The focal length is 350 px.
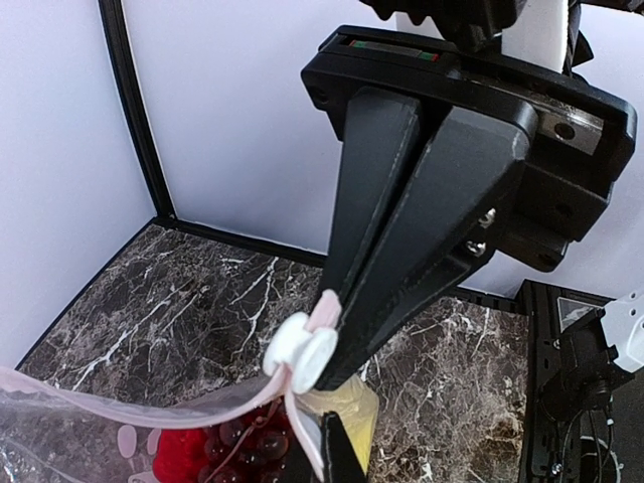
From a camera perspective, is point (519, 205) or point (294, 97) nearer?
point (519, 205)

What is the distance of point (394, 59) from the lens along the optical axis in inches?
3.38

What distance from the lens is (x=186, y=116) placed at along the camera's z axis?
548mm

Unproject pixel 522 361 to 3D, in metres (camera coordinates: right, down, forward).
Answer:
(0.282, 0.160, 0.388)

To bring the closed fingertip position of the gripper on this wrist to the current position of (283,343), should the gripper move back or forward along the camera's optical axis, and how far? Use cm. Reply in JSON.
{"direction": "back", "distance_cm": 2.2}

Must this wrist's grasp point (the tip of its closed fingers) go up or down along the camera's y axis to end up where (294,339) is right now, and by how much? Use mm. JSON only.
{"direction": "up", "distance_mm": 34}

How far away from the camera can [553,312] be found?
17.22 inches

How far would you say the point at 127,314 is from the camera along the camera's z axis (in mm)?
481

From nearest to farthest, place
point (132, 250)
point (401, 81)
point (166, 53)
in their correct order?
1. point (401, 81)
2. point (166, 53)
3. point (132, 250)

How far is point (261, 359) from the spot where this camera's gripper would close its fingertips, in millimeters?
351

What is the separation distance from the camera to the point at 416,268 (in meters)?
0.074

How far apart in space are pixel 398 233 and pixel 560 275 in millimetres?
548

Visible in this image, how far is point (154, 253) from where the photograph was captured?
58.6 centimetres

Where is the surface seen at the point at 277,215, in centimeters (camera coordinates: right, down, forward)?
(-6.5, -4.8, 61.8)

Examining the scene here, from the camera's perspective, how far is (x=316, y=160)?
51.6 cm

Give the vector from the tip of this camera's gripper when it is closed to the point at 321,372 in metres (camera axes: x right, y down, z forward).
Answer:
(0.000, -0.021, -0.010)

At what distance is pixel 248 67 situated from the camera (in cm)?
45.5

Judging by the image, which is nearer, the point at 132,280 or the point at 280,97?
the point at 280,97

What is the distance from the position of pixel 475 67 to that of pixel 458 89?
0.014 meters

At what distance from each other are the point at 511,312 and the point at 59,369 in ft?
2.298

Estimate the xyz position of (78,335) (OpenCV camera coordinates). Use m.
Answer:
(-0.371, 0.147, 0.446)

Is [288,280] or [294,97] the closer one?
[294,97]

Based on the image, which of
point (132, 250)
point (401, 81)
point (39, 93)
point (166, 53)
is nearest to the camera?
point (401, 81)

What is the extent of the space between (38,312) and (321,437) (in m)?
0.609

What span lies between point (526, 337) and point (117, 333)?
601 mm

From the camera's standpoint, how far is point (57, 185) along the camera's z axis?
461 mm
